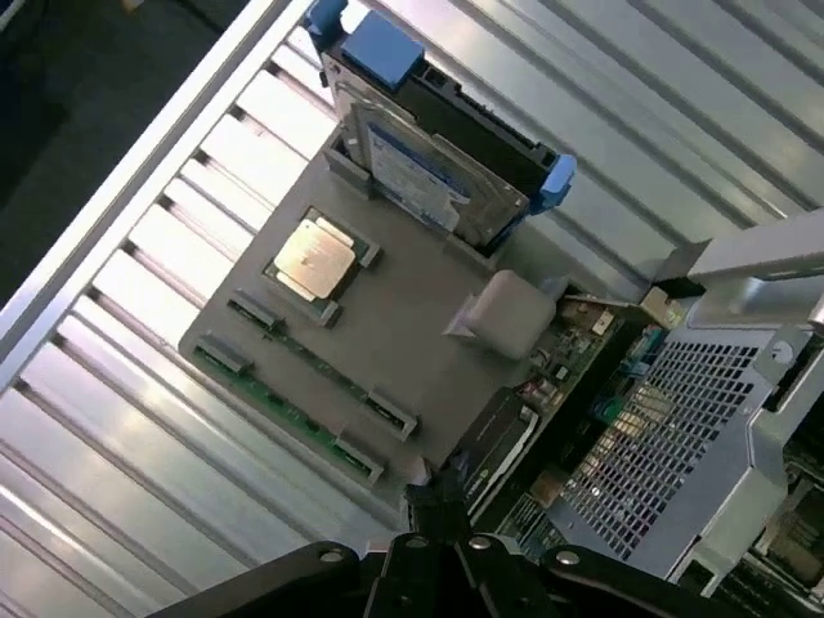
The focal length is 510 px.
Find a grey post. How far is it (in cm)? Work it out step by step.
Position in the image: (510, 317)
Edges: (489, 349), (517, 276)
Size in pixels = √((517 − 489)² + (349 − 276)²) = 78 px
Physical size ≈ 3.3 cm
Depth = focal length × physical size ÷ size in pixels = 510 × 3.3 ÷ 78 = 21.6 cm
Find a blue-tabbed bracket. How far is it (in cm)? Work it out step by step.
Position in the image: (385, 52)
Edges: (355, 30), (409, 71)
Size in pixels = √((409 − 355)² + (71 − 30)²) = 68 px
Physical size ≈ 2.6 cm
Depth = focal length × physical size ÷ size in pixels = 510 × 2.6 ÷ 68 = 19.5 cm
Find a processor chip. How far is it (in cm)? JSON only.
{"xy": [316, 258], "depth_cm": 32.8}
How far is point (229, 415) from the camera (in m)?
0.346
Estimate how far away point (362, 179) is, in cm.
31.1
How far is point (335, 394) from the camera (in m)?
0.340
